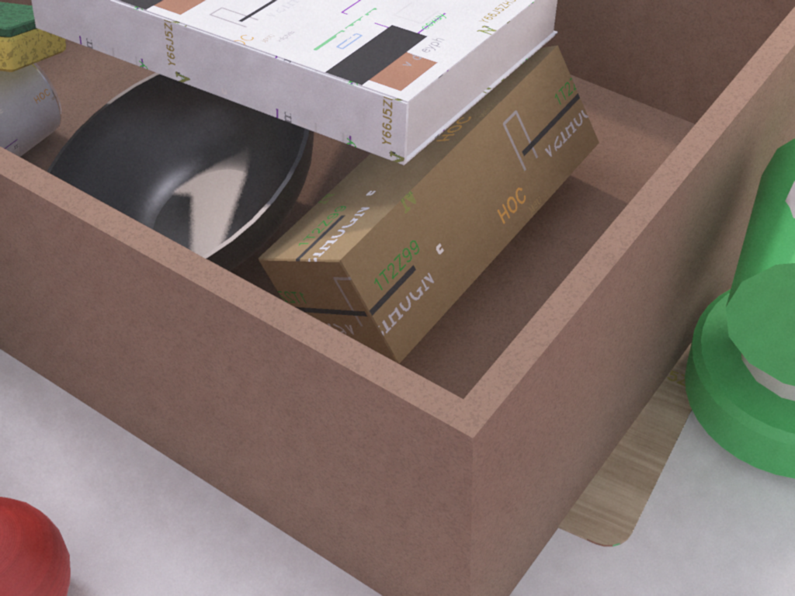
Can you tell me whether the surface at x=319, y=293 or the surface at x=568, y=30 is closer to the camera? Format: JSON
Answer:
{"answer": "surface at x=319, y=293"}
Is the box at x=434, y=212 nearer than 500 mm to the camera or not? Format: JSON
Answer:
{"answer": false}
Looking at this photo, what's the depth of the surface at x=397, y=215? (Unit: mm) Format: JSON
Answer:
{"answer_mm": 628}
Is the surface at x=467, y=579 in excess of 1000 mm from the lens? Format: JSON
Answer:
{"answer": false}
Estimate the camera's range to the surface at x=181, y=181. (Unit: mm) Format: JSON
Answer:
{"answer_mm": 763}
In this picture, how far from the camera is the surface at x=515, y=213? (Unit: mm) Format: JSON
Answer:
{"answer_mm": 691}
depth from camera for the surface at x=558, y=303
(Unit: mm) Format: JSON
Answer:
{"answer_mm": 479}
